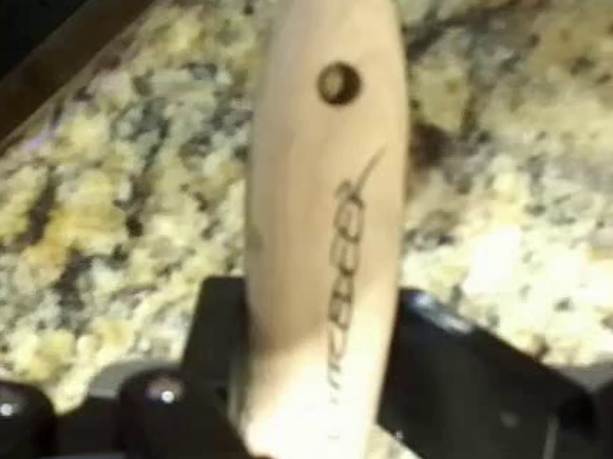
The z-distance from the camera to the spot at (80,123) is 20.7 cm.
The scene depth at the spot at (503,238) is 20.5 cm.
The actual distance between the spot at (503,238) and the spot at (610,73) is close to 3.5 cm.
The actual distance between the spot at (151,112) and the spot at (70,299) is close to 4.1 cm.
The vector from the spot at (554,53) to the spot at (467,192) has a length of 3.0 cm.
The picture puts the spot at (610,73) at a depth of 20.4 cm.
